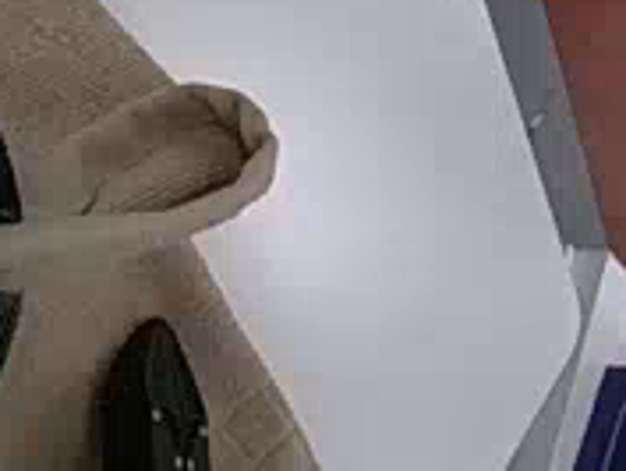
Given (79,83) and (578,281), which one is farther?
(578,281)

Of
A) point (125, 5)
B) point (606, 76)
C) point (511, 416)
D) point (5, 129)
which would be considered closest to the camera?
point (5, 129)

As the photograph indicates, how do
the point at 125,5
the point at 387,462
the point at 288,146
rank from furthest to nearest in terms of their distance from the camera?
1. the point at 387,462
2. the point at 288,146
3. the point at 125,5

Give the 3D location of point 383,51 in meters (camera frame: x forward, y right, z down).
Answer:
(0.502, 0.045, -0.119)

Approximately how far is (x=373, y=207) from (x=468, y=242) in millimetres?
116

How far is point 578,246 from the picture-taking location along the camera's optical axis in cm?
270.3

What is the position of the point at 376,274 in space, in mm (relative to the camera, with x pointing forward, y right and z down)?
(505, 41, 26)

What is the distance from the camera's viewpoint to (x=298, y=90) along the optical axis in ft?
1.468

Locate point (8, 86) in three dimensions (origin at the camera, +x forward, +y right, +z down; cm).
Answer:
(30.7, -12.4, -6.0)

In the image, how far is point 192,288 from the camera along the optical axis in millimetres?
387

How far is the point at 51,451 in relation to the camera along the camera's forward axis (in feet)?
1.101

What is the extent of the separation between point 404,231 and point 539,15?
2166mm

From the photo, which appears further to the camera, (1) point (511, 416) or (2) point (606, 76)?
(2) point (606, 76)

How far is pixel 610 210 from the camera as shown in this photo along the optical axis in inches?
113.29

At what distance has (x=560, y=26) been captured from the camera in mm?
2574

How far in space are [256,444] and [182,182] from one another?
167 mm

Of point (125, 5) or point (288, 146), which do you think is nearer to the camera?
point (125, 5)

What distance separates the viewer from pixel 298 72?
1.467 ft

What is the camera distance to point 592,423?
84.49 inches

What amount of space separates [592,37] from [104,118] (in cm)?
269.9

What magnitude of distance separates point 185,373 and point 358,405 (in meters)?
0.160

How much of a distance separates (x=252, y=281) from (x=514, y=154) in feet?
0.973

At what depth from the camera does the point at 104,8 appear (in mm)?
334
